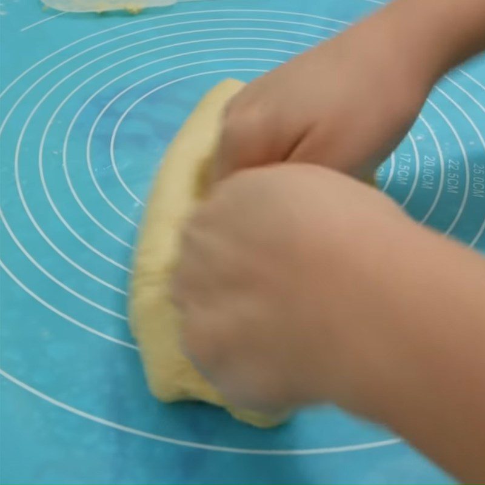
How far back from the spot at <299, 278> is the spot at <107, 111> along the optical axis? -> about 24.5 centimeters
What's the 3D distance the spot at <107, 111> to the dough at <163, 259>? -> about 15.8 centimeters
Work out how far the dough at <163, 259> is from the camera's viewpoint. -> about 44.3 centimeters
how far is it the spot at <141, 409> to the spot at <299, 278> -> about 13.3 centimeters
